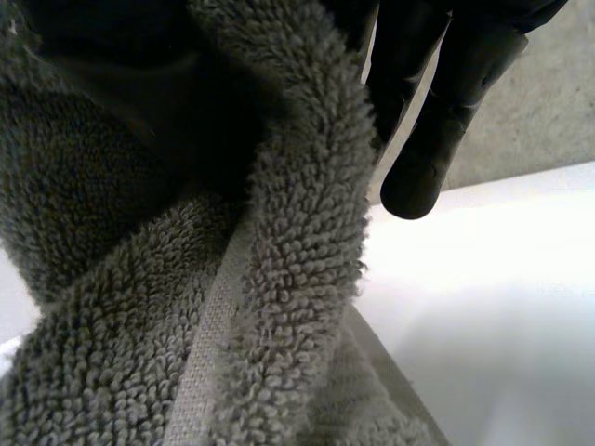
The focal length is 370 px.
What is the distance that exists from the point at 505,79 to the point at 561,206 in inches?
8.68

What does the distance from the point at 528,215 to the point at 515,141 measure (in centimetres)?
17.2

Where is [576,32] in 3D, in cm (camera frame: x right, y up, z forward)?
(36.5, 24.2, 46.9)

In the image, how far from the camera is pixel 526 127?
52.8 cm

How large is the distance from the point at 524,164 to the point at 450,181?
4.22 inches

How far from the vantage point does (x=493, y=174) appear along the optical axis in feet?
1.864

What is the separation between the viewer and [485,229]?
0.434m

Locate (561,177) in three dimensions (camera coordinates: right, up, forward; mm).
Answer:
(354, 56, 481)

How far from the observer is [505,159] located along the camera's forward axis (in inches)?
21.80

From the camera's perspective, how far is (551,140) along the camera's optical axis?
51.6 centimetres

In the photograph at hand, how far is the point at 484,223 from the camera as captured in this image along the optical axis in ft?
1.463

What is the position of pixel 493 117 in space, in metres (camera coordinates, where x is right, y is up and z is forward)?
(0.299, 0.154, 0.546)

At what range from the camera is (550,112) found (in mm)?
508

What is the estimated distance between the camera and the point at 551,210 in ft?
1.340

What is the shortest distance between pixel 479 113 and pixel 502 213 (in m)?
0.186

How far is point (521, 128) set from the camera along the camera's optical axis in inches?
20.91
